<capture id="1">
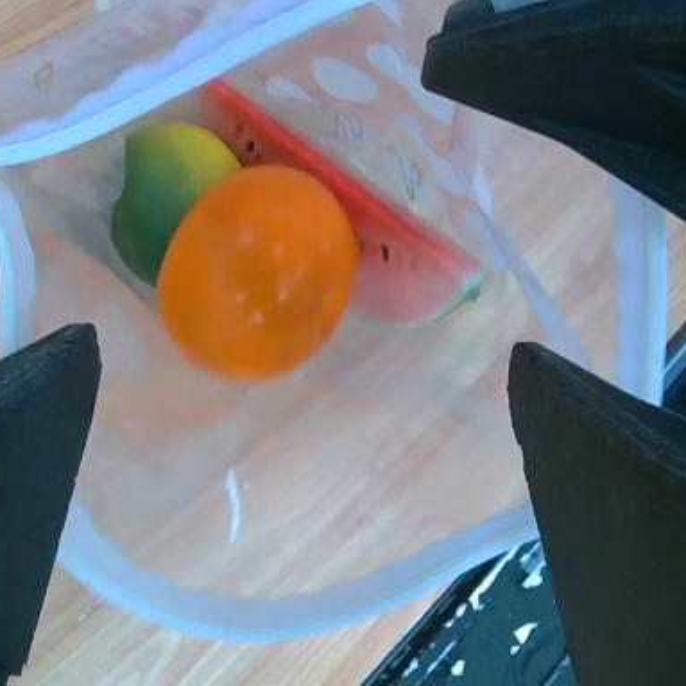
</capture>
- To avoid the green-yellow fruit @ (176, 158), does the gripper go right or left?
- Right
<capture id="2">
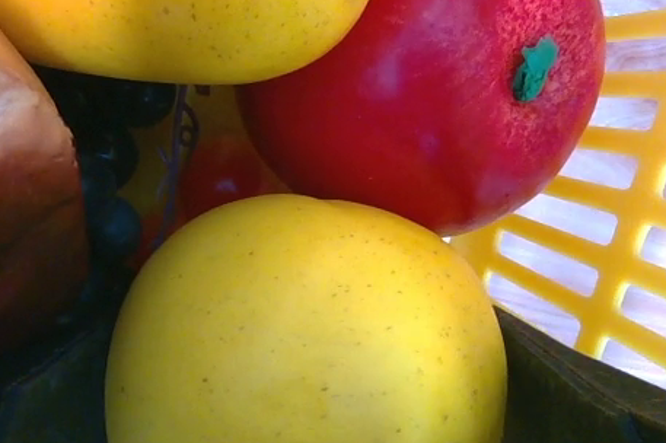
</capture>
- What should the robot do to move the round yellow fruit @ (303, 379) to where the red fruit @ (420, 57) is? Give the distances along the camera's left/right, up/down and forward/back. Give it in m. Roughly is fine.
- Right 0.02 m, up 0.05 m and forward 0.01 m
